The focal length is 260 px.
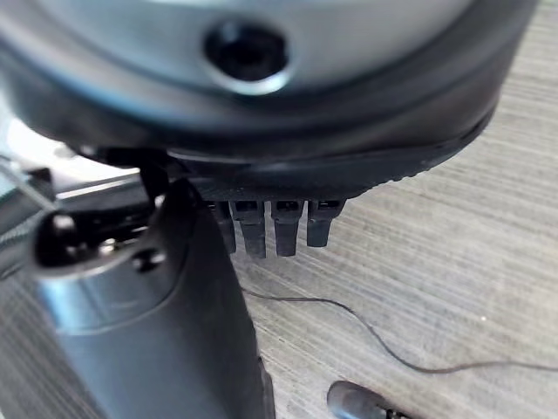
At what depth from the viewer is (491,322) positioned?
503mm

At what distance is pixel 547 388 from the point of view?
443mm

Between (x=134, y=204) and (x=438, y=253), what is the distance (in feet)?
2.17

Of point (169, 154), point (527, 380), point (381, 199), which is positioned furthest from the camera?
point (381, 199)

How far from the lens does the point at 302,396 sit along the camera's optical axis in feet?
1.90

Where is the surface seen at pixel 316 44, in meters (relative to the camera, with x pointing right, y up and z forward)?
(0.007, 0.029, 0.045)

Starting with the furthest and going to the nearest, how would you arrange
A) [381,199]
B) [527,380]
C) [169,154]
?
[381,199] → [527,380] → [169,154]

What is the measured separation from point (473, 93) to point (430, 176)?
680 millimetres

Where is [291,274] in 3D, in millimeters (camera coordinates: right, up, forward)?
(36, -142, 673)

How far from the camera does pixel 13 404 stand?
0.62m

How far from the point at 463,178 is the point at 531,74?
343 millimetres

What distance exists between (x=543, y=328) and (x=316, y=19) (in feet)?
2.23

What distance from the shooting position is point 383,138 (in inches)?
2.40

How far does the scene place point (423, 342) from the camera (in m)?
0.54

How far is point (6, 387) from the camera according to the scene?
2.112ft

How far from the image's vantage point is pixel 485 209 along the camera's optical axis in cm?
58.7

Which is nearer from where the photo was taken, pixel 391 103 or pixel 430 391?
pixel 391 103

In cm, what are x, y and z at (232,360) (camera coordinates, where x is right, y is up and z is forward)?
(-1.1, -3.4, 6.3)

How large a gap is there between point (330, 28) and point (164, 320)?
0.194 feet

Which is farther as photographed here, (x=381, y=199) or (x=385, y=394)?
(x=381, y=199)

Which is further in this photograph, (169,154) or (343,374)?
(343,374)

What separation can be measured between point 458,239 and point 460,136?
626 mm

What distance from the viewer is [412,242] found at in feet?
1.99
